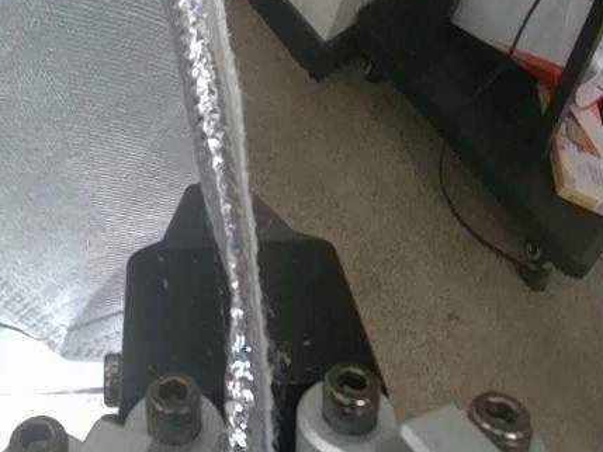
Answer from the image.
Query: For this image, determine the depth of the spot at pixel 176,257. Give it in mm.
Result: approx. 122 millimeters
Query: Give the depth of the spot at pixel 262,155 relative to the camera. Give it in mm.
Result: approx. 968 millimeters
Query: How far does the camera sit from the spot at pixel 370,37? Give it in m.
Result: approx. 1.081 meters
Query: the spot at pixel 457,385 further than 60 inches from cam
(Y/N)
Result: N
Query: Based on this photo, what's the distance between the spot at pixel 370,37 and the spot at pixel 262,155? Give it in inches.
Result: approx. 9.4 inches
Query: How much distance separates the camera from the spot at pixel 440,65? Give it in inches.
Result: approx. 43.0 inches
